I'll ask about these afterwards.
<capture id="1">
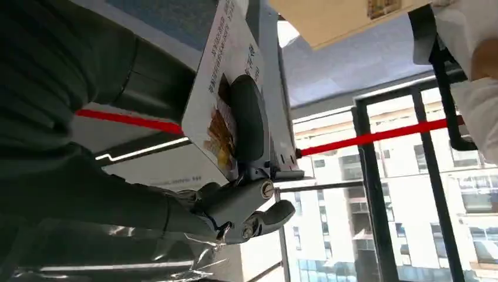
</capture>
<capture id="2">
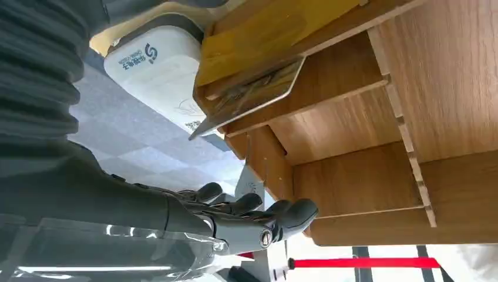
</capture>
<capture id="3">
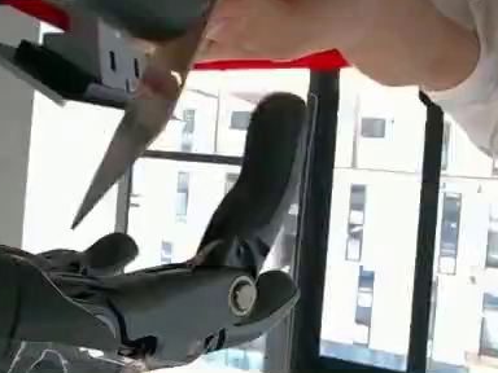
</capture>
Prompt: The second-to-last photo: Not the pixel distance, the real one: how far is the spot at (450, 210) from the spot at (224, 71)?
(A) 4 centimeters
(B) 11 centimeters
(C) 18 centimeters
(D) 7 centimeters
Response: C

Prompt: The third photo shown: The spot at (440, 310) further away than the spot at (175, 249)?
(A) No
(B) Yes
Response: A

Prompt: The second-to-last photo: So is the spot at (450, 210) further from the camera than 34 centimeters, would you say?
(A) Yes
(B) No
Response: B

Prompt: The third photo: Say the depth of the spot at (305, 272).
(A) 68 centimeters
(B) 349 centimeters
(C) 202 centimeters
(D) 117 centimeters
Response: B

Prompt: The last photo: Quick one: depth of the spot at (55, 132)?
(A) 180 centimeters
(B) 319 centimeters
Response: B

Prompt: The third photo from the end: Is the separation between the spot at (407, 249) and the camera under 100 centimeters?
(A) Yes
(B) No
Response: B

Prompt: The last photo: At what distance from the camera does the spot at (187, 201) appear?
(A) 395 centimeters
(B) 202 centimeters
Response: A

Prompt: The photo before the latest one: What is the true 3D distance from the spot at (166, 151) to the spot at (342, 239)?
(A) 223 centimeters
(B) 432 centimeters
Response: A

